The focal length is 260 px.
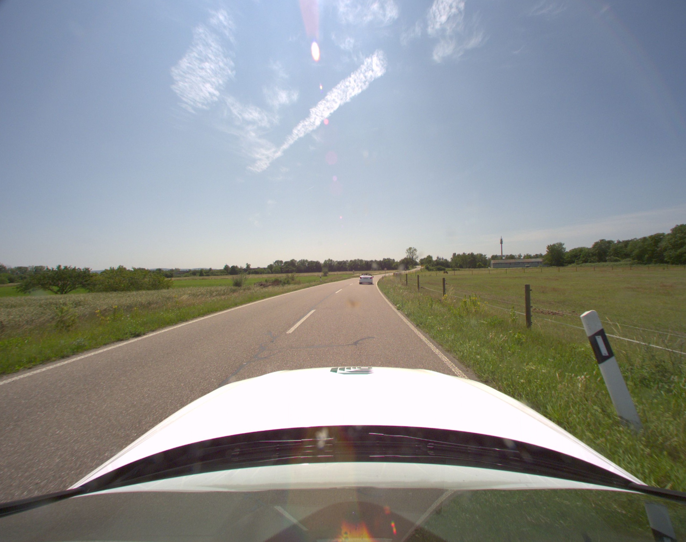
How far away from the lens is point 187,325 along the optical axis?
24.1 feet

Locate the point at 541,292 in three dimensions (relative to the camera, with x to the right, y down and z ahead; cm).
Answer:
(1669, 197, 2213)

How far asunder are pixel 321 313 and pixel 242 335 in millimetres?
3592

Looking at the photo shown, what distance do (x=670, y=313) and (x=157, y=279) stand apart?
150 feet

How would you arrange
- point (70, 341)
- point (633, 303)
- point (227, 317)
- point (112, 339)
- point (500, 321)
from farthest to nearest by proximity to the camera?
point (633, 303) > point (227, 317) > point (500, 321) > point (112, 339) > point (70, 341)

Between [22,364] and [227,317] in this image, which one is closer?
[22,364]

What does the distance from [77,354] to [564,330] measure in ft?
41.8

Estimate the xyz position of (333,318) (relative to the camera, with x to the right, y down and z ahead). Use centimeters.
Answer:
(-48, 156, 829)

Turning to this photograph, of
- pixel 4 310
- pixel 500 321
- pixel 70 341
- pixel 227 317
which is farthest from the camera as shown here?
pixel 4 310

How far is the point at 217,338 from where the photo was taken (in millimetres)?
5831

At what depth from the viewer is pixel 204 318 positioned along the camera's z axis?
27.5 ft

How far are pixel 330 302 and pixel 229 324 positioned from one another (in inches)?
227

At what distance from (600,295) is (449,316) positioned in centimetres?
2122

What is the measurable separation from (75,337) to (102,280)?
35.9m

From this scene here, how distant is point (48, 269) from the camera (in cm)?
3087

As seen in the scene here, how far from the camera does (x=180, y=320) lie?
7.81 metres

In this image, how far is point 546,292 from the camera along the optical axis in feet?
71.7

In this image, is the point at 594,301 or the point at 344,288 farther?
the point at 344,288

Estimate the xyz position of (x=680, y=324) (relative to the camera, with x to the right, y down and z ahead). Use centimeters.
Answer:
(1248, 202, 964)

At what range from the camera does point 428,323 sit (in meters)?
6.52

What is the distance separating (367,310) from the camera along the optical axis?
9.95m

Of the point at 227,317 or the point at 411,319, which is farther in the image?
the point at 227,317

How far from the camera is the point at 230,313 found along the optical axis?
30.3 feet
